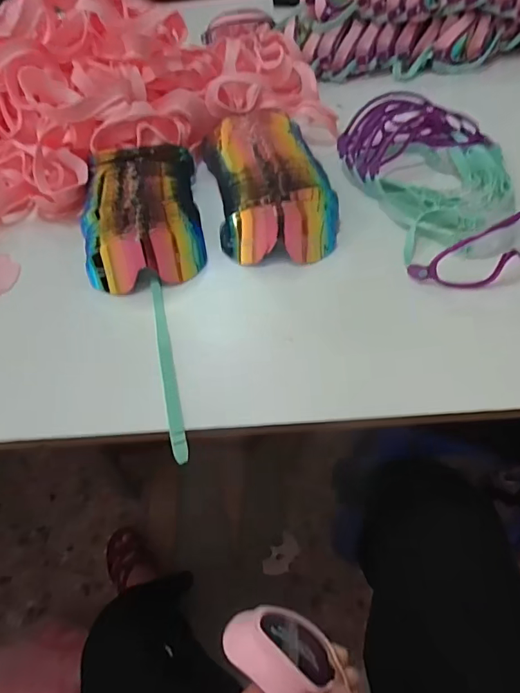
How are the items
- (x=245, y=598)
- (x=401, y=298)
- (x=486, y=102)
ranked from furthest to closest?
(x=245, y=598) → (x=486, y=102) → (x=401, y=298)

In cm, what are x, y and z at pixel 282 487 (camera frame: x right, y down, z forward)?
(5.6, 34.4, 113.9)

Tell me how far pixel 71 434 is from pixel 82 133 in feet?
1.386

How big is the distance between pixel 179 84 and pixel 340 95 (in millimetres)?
277

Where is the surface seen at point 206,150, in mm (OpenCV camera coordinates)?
(-76, -277, 658)

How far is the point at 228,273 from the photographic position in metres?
0.521

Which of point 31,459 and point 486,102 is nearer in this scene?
point 486,102

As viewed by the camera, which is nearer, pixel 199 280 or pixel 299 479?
pixel 199 280

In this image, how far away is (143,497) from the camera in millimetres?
1116

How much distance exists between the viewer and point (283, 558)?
103.6 cm

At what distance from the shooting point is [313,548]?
1.052 m

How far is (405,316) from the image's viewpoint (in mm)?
514

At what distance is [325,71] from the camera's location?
79.1 cm

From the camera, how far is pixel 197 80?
680mm

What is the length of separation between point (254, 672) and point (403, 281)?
0.384m

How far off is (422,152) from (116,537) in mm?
984

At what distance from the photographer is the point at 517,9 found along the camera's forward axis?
0.751 m

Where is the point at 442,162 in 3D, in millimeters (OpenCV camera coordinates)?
(232, -234, 594)

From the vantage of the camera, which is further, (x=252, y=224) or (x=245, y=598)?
(x=245, y=598)

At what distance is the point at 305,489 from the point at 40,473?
673 millimetres

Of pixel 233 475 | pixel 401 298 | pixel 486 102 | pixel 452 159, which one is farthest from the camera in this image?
pixel 233 475

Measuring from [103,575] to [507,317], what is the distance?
0.972 metres

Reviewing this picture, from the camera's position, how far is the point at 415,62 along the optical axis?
793mm
